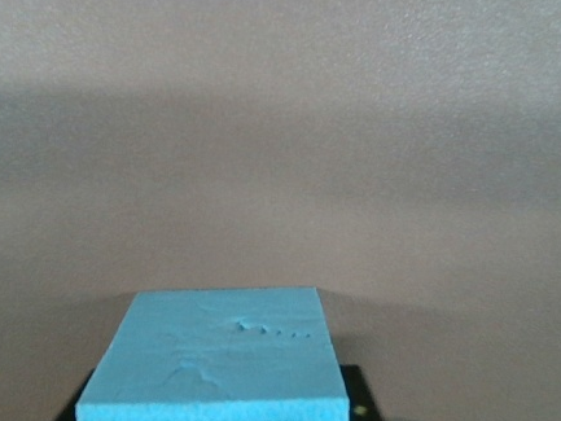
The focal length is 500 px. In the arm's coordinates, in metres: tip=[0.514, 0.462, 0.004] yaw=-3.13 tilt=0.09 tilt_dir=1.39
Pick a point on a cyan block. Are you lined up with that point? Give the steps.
Cyan block: at (213, 406)
Where the gripper would land: (227, 382)
Gap right in the image ≈ 0.001 m
Gap up in the image ≈ 0.026 m (measured in the arm's xy plane; from this camera angle, the point appears below the landing spot)
Image right, in the arm's axes = (cos(yaw), sin(yaw)) = (cos(-3.13), sin(-3.13)) = (-1.000, -0.012)
Image up, in the arm's axes = (-sin(yaw), cos(yaw)) = (0.012, -1.000)
Move = gap right × image right + gap up × image up = 0.001 × (-1.000, -0.012) + 0.026 × (0.012, -1.000) = (-0.001, -0.026) m
Target = tip + move = (0.514, 0.462) + (-0.001, -0.026) = (0.513, 0.436) m
Distance to move = √((-0.001)² + (-0.026)²) = 0.026 m
Lined up (within 0.02 m)? 0.026 ≥ 0.02, so no
